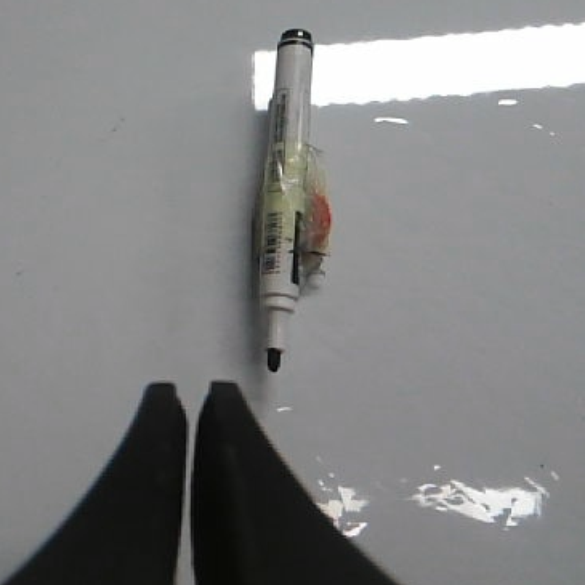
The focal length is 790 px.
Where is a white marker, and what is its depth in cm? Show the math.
Pixel: (281, 207)
Opposite edges: (276, 369), (289, 31)
Apparent span = √((289 - 276)² + (369 - 31)²) = 338 px
Real span ≈ 13.2 cm
Depth = focal length · real span / apparent span = 790 · 13.2 / 338 = 30.9 cm
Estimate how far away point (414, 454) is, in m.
0.28
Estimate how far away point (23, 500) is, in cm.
27.5
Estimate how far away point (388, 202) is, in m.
0.32
